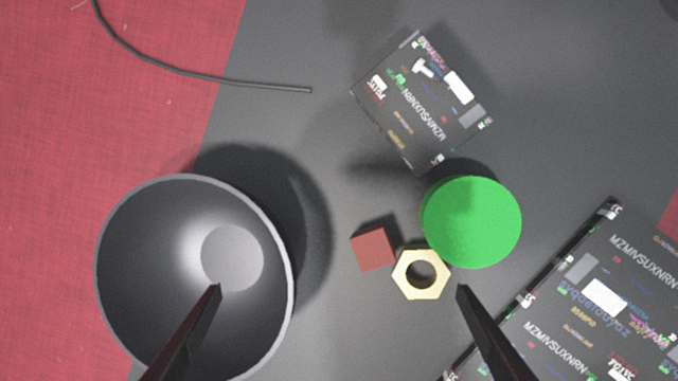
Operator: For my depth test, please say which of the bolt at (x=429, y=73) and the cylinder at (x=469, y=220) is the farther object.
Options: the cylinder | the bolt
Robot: the cylinder
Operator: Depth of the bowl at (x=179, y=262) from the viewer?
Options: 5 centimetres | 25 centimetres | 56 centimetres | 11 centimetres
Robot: 25 centimetres
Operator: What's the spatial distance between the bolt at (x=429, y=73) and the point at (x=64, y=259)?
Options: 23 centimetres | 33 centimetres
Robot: 33 centimetres
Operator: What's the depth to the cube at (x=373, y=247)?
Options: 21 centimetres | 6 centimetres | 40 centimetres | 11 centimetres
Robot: 21 centimetres
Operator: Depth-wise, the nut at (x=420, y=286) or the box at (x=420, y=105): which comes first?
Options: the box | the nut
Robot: the box
